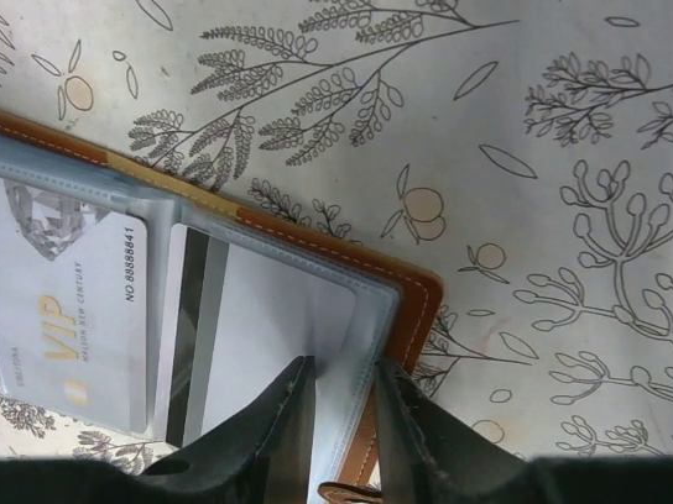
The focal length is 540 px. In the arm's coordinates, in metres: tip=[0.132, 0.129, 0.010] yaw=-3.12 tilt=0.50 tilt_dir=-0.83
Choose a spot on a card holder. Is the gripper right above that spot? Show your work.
Card holder: at (397, 293)
Spot straight below the gripper: (346, 364)
Error right in the image: about 0.012 m
Error up in the image: about 0.023 m
Image right, in the arm's axes = (cos(yaw), sin(yaw)) = (cos(-3.12), sin(-3.12)) = (-1.000, -0.022)
Image up, in the arm's axes = (-sin(yaw), cos(yaw)) = (0.022, -1.000)
Move = error right * image right + error up * image up = 0.012 * (-1.000, -0.022) + 0.023 * (0.022, -1.000) = (-0.011, -0.023) m
New position = tip + move = (0.132, 0.129) + (-0.011, -0.023) = (0.121, 0.106) m
Length of the move = sqrt((-0.011)^2 + (-0.023)^2) = 0.025 m
Lined up (within 0.02 m)? 0.025 >= 0.02, so no
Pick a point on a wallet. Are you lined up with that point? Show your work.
Wallet: at (154, 293)
Spot straight below the gripper: (346, 364)
Error right in the image: about -0.059 m
Error up in the image: about 0.015 m
Image right, in the arm's axes = (cos(yaw), sin(yaw)) = (cos(-3.12), sin(-3.12)) = (-1.000, -0.022)
Image up, in the arm's axes = (-sin(yaw), cos(yaw)) = (0.022, -1.000)
Move = error right * image right + error up * image up = -0.059 * (-1.000, -0.022) + 0.015 * (0.022, -1.000) = (0.059, -0.014) m
New position = tip + move = (0.132, 0.129) + (0.059, -0.014) = (0.191, 0.115) m
Length of the move = sqrt(0.059^2 + (-0.014)^2) = 0.061 m
Lined up (within 0.02 m)? 0.061 >= 0.02, so no
